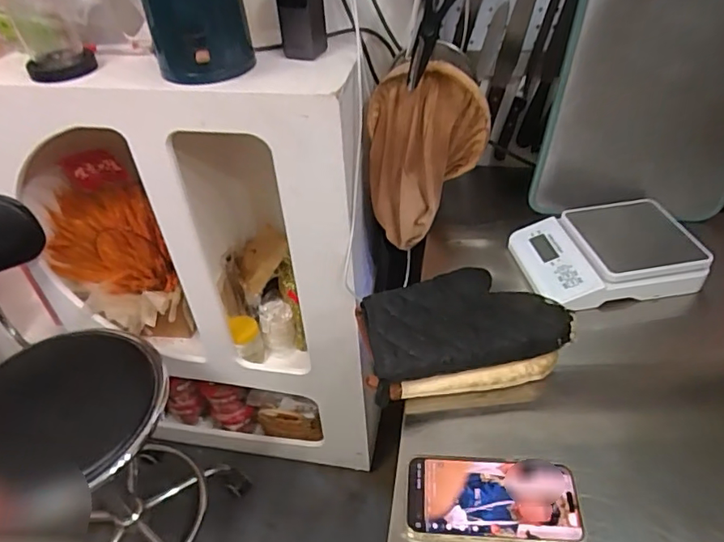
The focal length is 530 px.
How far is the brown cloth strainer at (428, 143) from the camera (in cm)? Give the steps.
Edges: (407, 63), (407, 250)
Real span ≈ 28.8 cm
Span in pixels = 250 − 63 = 187 px
Depth = focal length × real span ÷ span in pixels = 530 × 28.8 ÷ 187 = 81.6 cm
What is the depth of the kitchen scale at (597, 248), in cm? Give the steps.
Edges: (519, 269), (701, 242)
Real span ≈ 25.3 cm
Span in pixels = √((701 − 519)² + (269 − 242)²) = 184 px
Depth = focal length × real span ÷ span in pixels = 530 × 25.3 ÷ 184 = 72.9 cm
